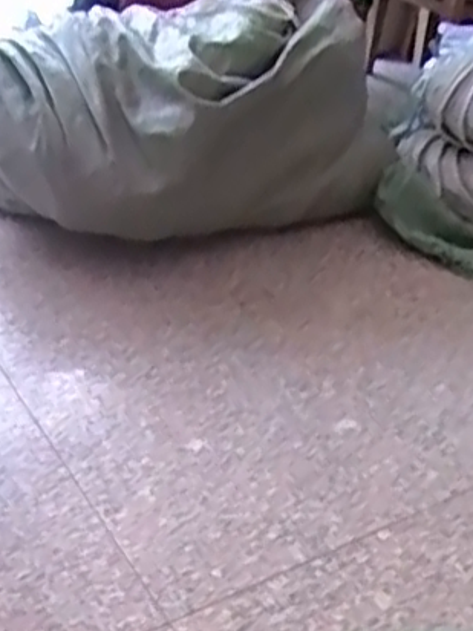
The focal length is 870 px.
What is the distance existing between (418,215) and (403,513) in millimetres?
799

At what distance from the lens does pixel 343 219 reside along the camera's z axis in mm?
1799

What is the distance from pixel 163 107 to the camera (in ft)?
4.913

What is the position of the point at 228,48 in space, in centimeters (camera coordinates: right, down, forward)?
(-1.5, -46.9, 157.5)

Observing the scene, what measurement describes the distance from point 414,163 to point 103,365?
0.870 m

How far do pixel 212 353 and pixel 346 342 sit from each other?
9.14 inches

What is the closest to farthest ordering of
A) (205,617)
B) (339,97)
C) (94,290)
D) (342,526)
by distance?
1. (205,617)
2. (342,526)
3. (94,290)
4. (339,97)

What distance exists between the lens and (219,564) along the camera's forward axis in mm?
1046

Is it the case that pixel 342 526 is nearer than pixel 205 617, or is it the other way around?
pixel 205 617

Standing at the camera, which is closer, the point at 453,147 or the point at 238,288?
the point at 238,288

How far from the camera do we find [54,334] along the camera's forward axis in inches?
55.16

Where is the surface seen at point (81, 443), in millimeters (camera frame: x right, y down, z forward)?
(-214, 177, 1187)

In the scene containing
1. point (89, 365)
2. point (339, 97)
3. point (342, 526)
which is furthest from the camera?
point (339, 97)

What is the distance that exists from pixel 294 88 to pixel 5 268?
1.992 feet

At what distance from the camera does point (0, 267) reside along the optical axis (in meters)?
1.520

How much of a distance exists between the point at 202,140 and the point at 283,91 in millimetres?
195

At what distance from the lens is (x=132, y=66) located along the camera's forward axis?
1544 millimetres

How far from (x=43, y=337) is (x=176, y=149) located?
38.8 cm

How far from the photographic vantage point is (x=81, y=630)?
94.1cm

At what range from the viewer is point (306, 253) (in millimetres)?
1700

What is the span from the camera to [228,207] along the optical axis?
5.249ft

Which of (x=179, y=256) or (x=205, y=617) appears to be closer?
(x=205, y=617)

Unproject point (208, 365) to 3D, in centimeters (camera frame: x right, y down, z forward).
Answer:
(-4.4, 7.9, 138.0)
